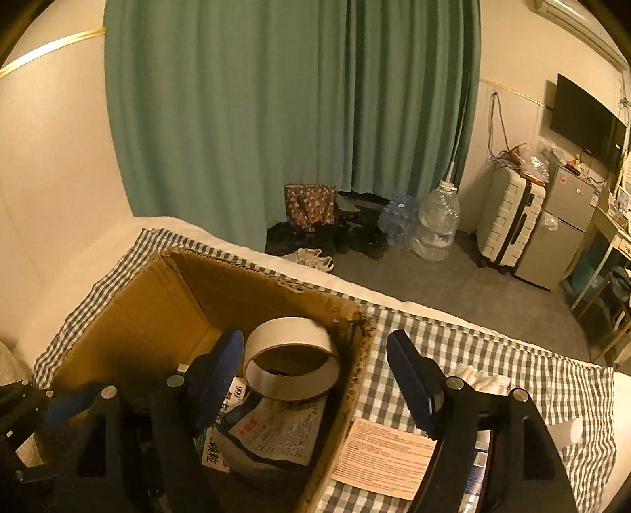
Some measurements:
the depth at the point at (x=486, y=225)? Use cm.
Maybe 132.9 cm.
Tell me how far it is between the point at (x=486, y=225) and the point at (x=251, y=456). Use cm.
It's about 169.6 cm.
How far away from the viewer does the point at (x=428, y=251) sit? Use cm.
Around 134.7 cm.
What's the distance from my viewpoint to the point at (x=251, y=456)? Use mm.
122 mm, roughly.
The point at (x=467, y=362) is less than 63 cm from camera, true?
Yep.
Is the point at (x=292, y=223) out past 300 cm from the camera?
Nope.
